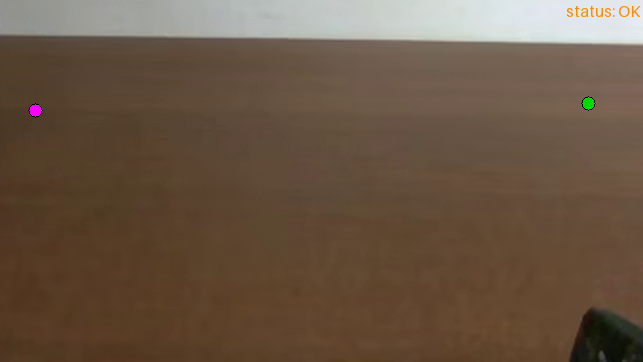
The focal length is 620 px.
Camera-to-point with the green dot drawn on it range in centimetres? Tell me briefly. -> About 52.0 centimetres.
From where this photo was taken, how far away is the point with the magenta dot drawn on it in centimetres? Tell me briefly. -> Close to 48.5 centimetres.
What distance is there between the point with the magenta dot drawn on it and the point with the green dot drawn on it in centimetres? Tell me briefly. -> The distance is about 45.7 centimetres.
